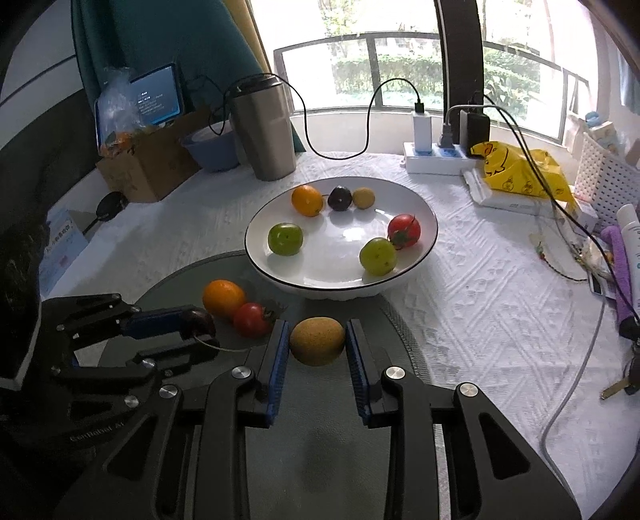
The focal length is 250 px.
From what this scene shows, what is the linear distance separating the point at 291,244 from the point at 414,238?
0.107m

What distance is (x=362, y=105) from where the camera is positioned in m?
1.622

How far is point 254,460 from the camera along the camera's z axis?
0.112 m

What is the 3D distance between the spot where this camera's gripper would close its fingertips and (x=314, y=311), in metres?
0.060

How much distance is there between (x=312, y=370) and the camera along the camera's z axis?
0.154m

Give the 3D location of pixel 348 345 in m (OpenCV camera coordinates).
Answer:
(0.015, 0.038, 0.106)

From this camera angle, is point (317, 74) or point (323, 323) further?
point (317, 74)

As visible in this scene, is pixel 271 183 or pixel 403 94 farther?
pixel 403 94

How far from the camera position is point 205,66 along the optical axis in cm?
40.4

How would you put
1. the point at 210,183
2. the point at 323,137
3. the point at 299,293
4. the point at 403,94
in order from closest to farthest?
1. the point at 299,293
2. the point at 210,183
3. the point at 403,94
4. the point at 323,137

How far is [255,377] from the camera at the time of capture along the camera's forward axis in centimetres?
7.7

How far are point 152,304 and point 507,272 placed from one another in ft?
1.175

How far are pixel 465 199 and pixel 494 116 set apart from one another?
1.781 m

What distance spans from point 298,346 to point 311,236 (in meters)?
0.152

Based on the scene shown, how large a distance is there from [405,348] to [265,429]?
10.7 cm

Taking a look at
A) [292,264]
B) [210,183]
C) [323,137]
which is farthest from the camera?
[323,137]

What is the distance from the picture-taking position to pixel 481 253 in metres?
0.197

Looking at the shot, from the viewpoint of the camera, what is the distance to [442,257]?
204mm

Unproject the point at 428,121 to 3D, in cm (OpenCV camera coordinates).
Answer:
(16.0, -19.8, 28.3)

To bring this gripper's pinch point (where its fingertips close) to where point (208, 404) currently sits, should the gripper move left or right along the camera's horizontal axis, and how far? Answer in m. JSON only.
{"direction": "left", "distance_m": 0.034}

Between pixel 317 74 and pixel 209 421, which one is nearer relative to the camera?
pixel 209 421

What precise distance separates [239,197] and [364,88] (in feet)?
5.720

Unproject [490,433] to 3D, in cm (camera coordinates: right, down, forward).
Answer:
(5.2, 5.1, 4.6)

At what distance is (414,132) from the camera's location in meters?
0.304

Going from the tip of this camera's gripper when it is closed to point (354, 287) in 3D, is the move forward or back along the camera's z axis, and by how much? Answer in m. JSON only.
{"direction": "forward", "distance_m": 0.028}

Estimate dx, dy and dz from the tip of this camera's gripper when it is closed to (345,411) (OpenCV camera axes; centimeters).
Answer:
(1.7, 5.5, 0.1)

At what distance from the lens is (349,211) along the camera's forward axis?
0.270 metres
